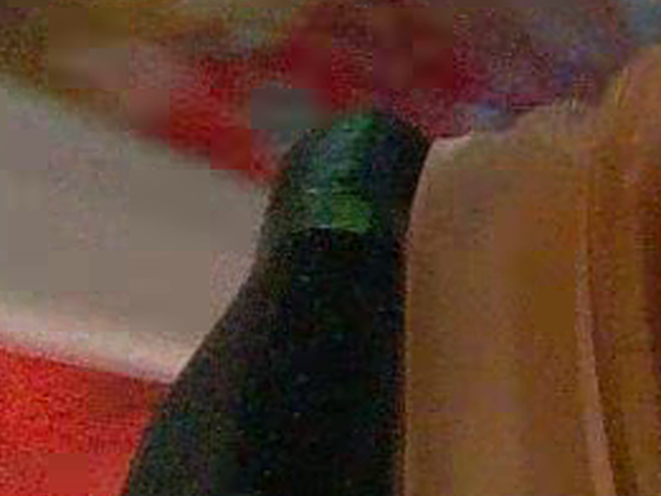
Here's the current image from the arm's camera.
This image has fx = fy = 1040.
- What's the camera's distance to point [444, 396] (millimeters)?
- approx. 82 mm
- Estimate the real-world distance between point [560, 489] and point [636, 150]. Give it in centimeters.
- approx. 3.0 cm
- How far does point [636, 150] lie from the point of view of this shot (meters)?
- approx. 0.087 m
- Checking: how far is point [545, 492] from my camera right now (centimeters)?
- approx. 7.5 cm
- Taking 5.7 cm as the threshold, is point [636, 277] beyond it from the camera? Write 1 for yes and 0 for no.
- 1
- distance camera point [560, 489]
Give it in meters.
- approx. 0.074 m
